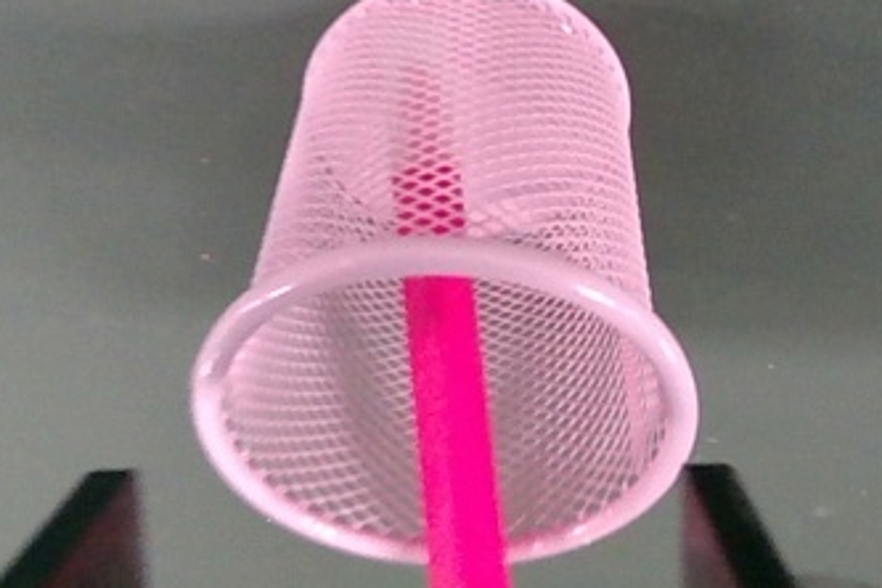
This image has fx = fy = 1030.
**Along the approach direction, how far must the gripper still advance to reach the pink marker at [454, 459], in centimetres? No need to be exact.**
3 centimetres

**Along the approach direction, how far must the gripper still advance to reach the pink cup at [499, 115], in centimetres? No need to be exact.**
4 centimetres

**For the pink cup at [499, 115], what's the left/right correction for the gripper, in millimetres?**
right 14 millimetres

